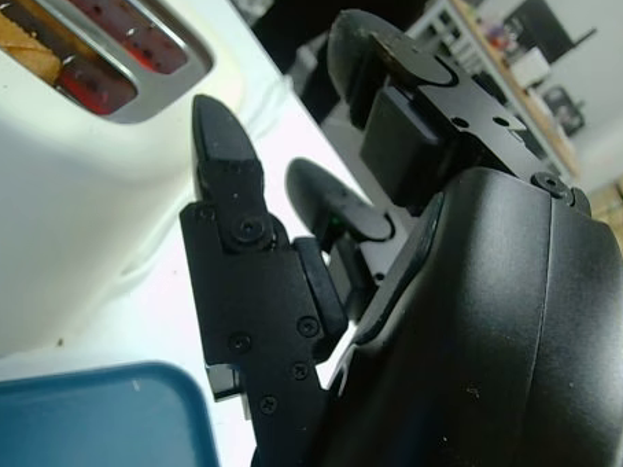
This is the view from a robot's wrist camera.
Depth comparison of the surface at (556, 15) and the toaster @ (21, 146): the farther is the surface at (556, 15).
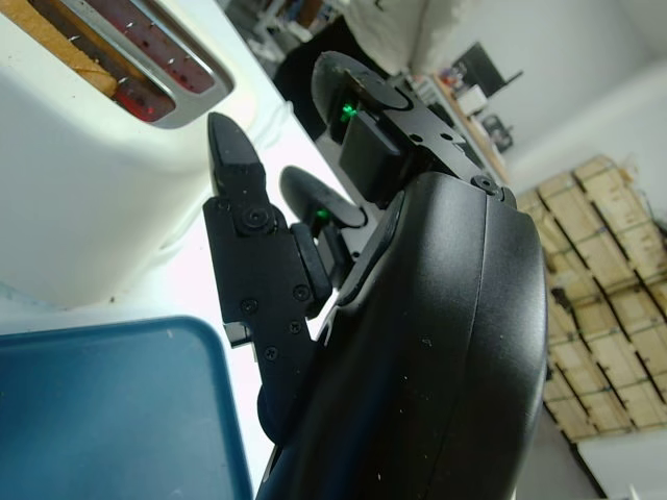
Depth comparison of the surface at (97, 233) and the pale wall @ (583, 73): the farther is the pale wall @ (583, 73).
